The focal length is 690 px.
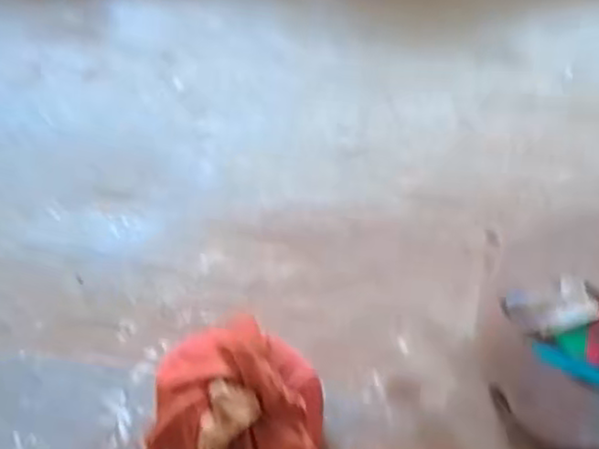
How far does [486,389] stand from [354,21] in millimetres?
735

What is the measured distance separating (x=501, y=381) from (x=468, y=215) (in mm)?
281

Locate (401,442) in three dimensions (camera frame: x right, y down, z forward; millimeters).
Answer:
(101, 216, 672)

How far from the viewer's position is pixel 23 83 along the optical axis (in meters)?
1.049

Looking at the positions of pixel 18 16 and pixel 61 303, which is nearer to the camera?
pixel 61 303

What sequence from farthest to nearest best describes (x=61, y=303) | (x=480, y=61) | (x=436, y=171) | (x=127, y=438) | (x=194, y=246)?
(x=480, y=61) > (x=436, y=171) > (x=194, y=246) > (x=61, y=303) > (x=127, y=438)

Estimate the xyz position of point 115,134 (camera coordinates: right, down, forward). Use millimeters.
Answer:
(-265, -127, 994)

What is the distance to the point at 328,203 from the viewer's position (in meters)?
0.939

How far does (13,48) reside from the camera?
1097 millimetres

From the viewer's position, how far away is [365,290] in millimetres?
822

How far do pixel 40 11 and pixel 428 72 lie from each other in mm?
644

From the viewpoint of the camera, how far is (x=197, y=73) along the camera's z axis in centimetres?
109.2

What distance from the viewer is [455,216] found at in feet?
2.973

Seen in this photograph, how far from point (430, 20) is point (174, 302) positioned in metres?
0.721

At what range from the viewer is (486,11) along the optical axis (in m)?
1.250

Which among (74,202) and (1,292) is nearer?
(1,292)

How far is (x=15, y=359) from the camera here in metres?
0.725

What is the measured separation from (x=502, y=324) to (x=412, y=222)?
25.8cm

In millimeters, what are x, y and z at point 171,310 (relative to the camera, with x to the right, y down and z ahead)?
(-148, 100, 783)

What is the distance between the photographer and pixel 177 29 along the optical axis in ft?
3.812

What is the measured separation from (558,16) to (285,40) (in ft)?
1.555

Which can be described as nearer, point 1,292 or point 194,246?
point 1,292

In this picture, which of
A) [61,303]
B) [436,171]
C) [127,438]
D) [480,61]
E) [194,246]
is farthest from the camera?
[480,61]
